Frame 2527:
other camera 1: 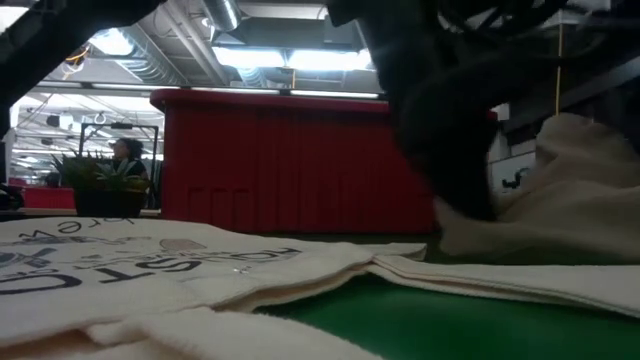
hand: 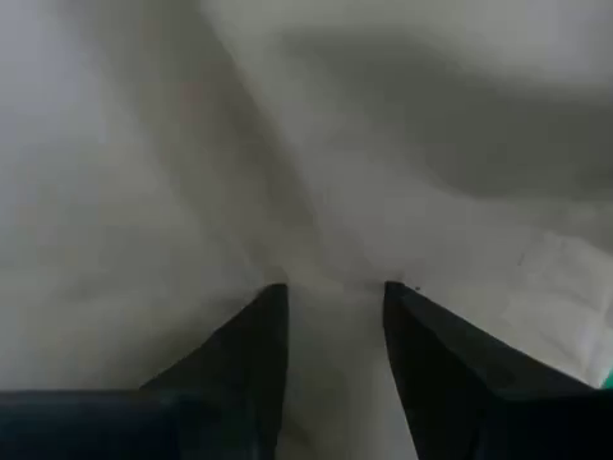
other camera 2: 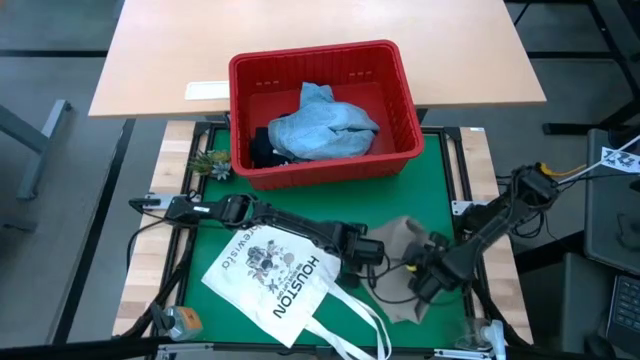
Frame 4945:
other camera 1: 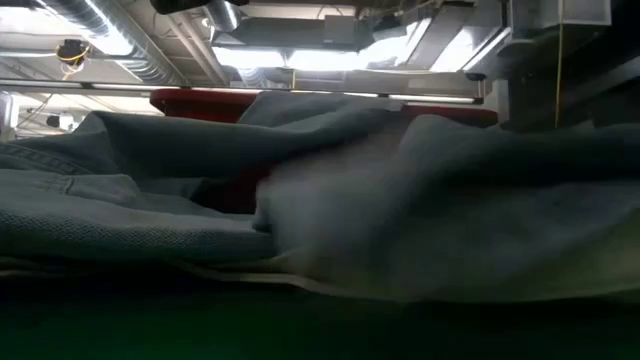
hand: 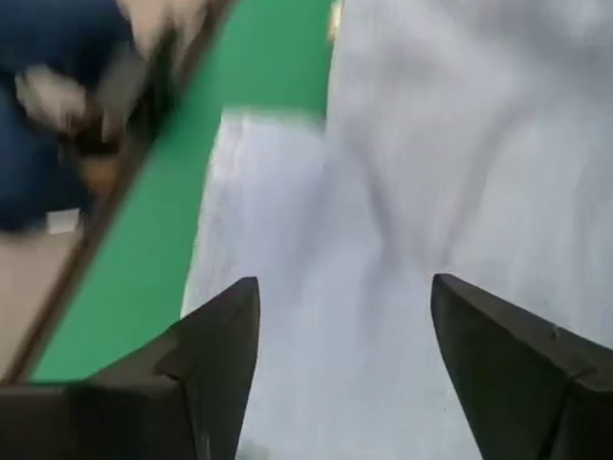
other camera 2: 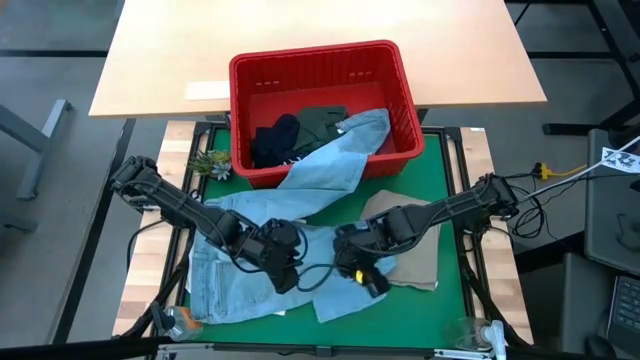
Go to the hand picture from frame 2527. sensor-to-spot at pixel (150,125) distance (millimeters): 104
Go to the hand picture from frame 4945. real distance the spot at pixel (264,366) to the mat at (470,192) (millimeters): 180
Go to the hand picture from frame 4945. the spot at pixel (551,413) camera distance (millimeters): 63
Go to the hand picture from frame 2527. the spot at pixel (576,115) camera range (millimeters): 122
